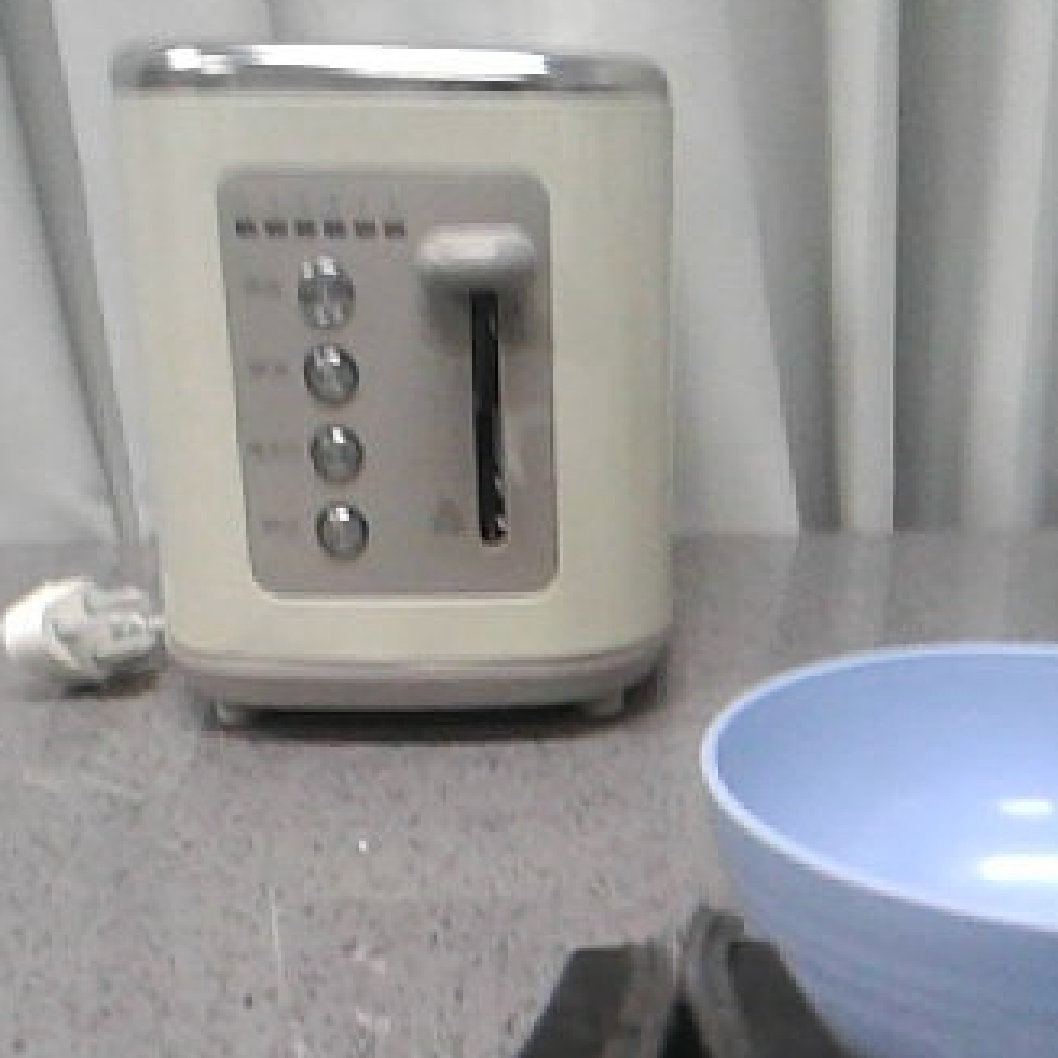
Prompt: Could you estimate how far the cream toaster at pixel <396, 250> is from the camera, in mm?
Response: roughly 404mm

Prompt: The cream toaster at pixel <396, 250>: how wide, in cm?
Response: roughly 14cm

